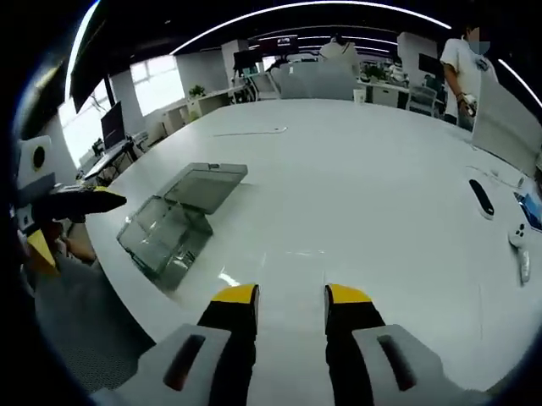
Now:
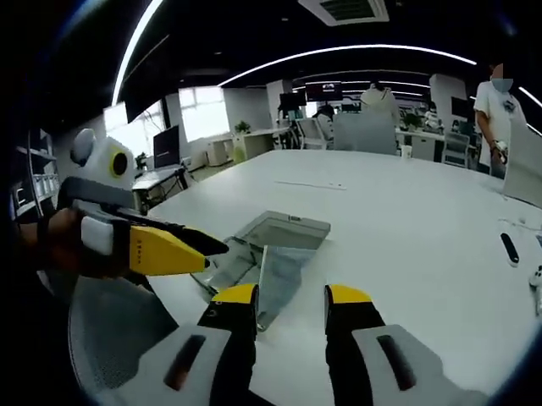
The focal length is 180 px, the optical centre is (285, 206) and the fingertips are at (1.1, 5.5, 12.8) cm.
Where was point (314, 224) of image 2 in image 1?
[231, 168]
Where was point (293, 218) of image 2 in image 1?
[213, 166]
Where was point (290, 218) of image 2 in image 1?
[209, 167]
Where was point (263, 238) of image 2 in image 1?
[185, 192]
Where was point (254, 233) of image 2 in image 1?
[175, 188]
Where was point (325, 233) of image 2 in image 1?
[241, 176]
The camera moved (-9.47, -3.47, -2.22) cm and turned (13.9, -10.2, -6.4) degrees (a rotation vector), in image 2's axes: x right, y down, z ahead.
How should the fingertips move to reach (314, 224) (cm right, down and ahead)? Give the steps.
In image 1: (231, 168)
Lens distortion: small
Corrected for the turn = (231, 168) rotated by (-13.9, 10.2, 6.4) degrees = (267, 209)
Shift in x = 267 - 314 = -47 px
Pixels from centre = 267 - 285 = -18 px
Depth = (focal length · move right - pixels from centre · move ahead) / shift = (180 · (-9.47) - (-18) · (-2.22)) / (-47) = (-1704.6 - 39.96) / (-47) = -1744.56 / (-47) = 37.1 cm
Right of the camera = (x - centre x) · depth / focal length = (314 - 285) · 37.1 / 180 = 6.0 cm
Down from the camera = (y - centre y) · depth / focal length = (224 - 206) · 37.1 / 180 = 3.7 cm
Offset = (right, down, depth) - fingertips = (6.0, 3.7, 37.1) - (1.1, 5.5, 12.8) = (4.9, -1.8, 24.3) cm
Between the fingers? no
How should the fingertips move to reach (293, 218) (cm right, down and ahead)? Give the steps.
In image 1: (213, 166)
Lens distortion: too large to triangulate
Depth by eye ≈ 39.1 cm
Right of the camera = (x - centre x) · depth / focal length = (293 - 285) · 39.1 / 180 = 1.7 cm
Down from the camera = (y - centre y) · depth / focal length = (218 - 206) · 39.1 / 180 = 2.6 cm
Offset = (right, down, depth) - fingertips = (1.7, 2.6, 39.1) - (1.1, 5.5, 12.8) = (0.6, -2.9, 26.3) cm
Between the fingers? no
